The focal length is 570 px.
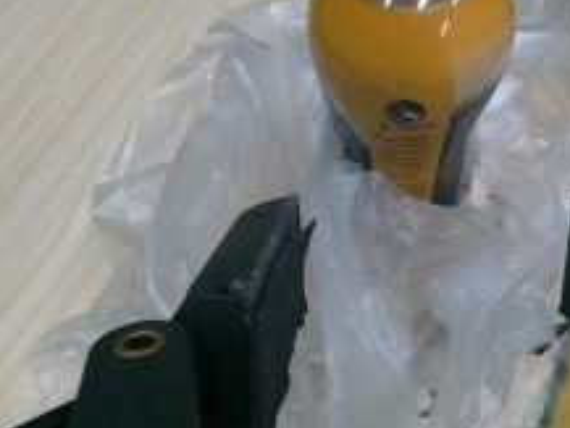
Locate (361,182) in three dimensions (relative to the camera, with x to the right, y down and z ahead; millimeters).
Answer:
(25, -10, 185)

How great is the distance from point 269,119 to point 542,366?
5.81 inches

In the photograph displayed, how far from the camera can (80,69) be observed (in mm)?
340

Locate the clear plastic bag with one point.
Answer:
(405, 271)

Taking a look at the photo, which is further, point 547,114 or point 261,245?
point 547,114

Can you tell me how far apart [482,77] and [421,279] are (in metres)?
0.07

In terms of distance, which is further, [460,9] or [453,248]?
[453,248]

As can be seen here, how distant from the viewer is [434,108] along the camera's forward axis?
151mm

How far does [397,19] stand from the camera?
5.47 inches

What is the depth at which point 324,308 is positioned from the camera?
17.3 centimetres

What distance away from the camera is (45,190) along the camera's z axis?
0.30 metres

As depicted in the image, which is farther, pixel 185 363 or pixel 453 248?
pixel 453 248

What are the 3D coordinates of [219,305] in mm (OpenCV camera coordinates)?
(-8, 11, 73)

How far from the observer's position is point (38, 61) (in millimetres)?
348

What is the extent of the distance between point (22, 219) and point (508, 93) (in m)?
0.25

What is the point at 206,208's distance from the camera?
201mm

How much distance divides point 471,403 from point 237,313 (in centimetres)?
11.2

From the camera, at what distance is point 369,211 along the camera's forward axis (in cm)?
18.3
